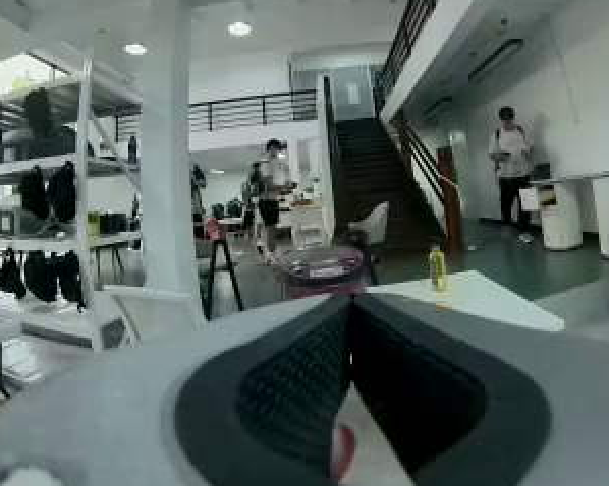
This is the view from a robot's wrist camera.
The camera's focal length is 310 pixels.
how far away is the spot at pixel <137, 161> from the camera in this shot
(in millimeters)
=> 1818 mm.
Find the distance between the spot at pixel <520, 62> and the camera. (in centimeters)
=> 282 cm.
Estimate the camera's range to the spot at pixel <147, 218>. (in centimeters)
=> 174 cm.
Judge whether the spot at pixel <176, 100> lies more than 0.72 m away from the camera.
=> Yes.
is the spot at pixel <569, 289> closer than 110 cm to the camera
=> No.
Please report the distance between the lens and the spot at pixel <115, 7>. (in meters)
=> 1.59 m.
